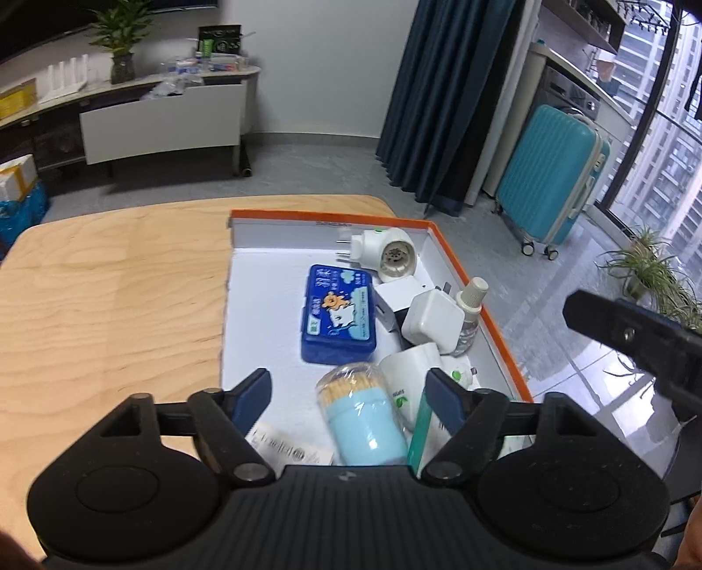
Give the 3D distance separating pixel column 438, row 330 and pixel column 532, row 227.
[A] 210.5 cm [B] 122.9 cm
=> [B]
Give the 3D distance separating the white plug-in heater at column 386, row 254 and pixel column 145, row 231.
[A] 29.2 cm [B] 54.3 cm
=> [A]
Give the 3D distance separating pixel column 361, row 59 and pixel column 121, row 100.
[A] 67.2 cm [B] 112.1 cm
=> [B]
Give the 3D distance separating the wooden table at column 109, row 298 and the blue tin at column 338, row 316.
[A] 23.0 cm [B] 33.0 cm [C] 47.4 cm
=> [A]
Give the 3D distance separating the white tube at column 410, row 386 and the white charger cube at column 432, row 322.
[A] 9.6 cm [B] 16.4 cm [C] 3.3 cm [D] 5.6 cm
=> [D]
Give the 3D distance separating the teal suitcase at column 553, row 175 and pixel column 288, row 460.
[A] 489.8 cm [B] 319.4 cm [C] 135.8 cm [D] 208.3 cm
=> [C]
